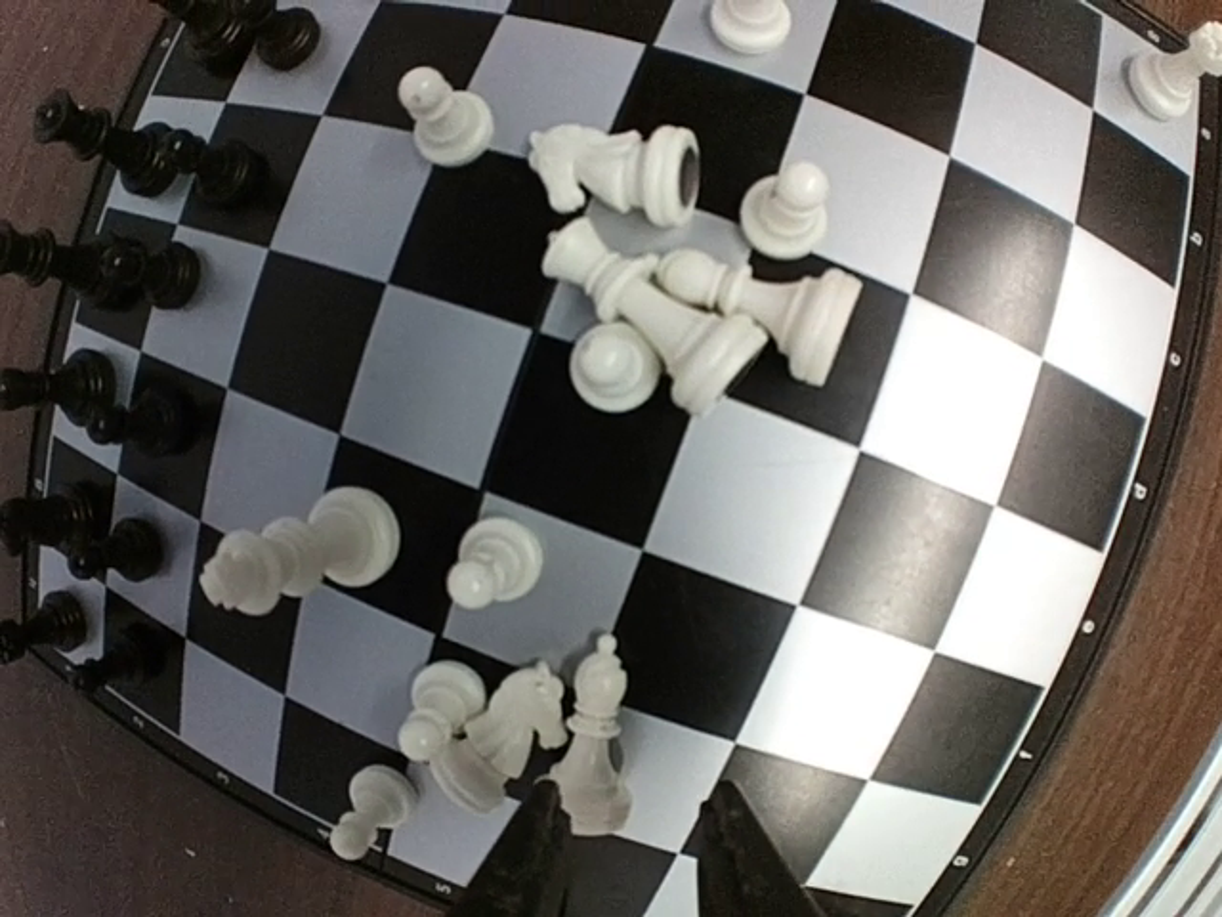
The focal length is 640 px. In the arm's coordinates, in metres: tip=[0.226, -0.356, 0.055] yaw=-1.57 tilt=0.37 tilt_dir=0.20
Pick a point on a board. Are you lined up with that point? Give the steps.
Board: at (854, 581)
Where the gripper would land: (647, 732)
Offset right in the image ~ 0.040 m
Offset up in the image ~ 0.032 m
Image right, in the arm's axes = (cos(yaw), sin(yaw)) = (cos(-1.57), sin(-1.57)) = (0.001, -1.000)
Image up, in the arm's axes = (-sin(yaw), cos(yaw)) = (1.000, 0.001)
Move = offset right * image right + offset up * image up = 0.040 * (0.001, -1.000) + 0.032 * (1.000, 0.001) = (0.032, -0.040) m
Target = tip + move = (0.226, -0.356) + (0.032, -0.040) = (0.258, -0.396) m
Distance to move = sqrt(0.032**2 + (-0.040)**2) = 0.051 m
Lined up (within 0.02 m)? 0.051 >= 0.02, so no
